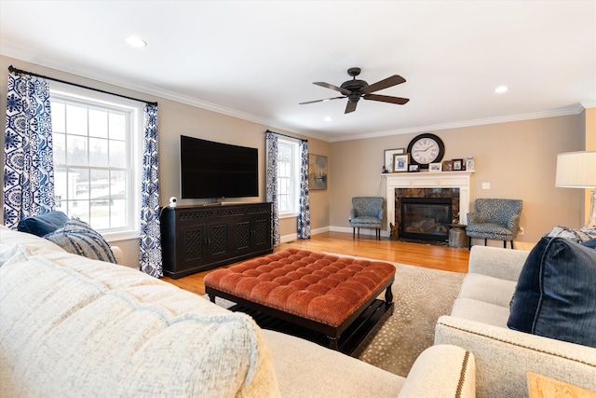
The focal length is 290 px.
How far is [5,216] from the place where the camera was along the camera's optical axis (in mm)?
2643

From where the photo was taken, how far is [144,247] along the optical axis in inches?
143

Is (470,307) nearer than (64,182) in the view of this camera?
Yes

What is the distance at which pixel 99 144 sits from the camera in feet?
11.3

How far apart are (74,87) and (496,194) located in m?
6.82

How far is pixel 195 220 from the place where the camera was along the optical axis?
3.86 meters

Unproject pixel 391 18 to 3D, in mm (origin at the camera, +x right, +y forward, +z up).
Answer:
(739, 2254, 1426)

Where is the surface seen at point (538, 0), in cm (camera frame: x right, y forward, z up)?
(172, 204, 142)

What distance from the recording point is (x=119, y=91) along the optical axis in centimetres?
350

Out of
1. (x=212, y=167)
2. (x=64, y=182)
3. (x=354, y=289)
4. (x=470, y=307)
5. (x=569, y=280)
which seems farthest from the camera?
(x=212, y=167)

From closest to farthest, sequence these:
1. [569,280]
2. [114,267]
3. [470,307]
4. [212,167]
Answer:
[114,267] < [569,280] < [470,307] < [212,167]

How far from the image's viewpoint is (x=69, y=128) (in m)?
3.20

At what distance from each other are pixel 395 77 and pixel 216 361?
9.50ft

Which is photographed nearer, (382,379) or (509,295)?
(382,379)

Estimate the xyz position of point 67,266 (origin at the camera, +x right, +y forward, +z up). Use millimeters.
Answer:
(-524, 649, -152)

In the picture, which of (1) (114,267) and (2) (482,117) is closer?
(1) (114,267)

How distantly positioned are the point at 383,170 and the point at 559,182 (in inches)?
162

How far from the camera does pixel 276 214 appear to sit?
18.4ft

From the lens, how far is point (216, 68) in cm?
319

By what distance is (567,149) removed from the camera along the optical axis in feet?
16.0

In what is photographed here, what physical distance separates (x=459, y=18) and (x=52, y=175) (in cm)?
403

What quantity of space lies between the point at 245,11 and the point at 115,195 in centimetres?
277

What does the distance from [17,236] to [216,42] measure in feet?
7.29
